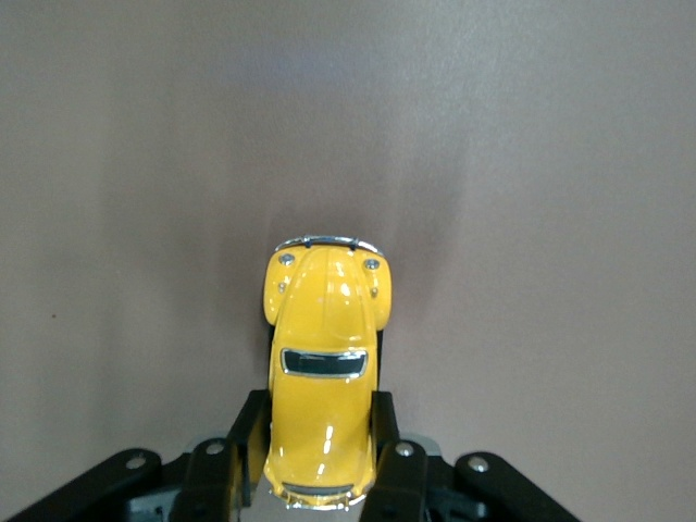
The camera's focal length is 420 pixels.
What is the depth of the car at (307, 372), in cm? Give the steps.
Actual span ≈ 3.9 cm
Edges: (269, 372), (377, 372)
Span in pixels = 377 - 269 = 108 px
Depth = focal length * actual span / span in pixels = 420 * 3.9 / 108 = 15.2 cm
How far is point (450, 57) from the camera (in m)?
0.155
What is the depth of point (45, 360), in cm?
17.3
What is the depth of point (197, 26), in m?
0.152
